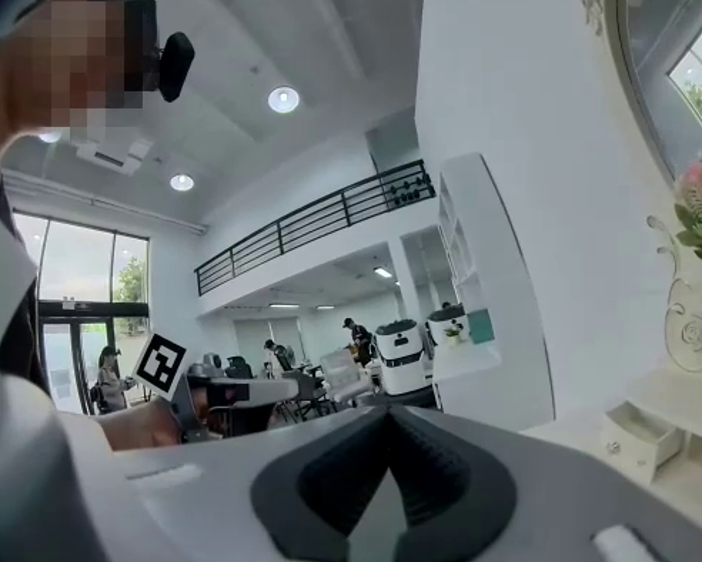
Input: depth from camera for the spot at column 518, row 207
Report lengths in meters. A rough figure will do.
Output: ~0.81 m
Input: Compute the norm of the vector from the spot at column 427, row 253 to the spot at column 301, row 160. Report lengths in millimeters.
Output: ~3565 mm
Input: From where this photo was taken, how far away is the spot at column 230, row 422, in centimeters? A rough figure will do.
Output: ~22 cm
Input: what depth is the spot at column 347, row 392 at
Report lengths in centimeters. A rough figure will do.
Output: ~245 cm
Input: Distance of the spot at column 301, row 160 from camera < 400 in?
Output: yes
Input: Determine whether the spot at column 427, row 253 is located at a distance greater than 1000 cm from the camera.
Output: no
